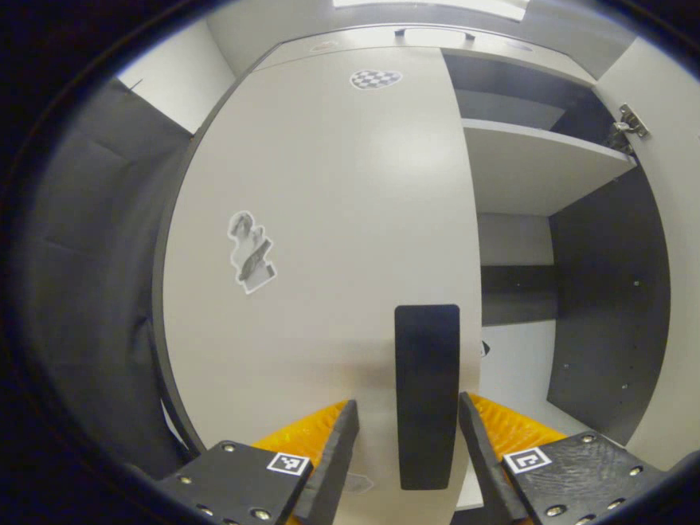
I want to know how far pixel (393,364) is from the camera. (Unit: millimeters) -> About 139 millimeters from the camera.
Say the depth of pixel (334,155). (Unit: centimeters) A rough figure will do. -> It's 17 centimeters away.
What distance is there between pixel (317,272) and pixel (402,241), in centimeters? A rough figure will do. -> ~6 centimeters
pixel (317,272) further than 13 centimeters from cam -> Yep
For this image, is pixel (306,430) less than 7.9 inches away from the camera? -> Yep
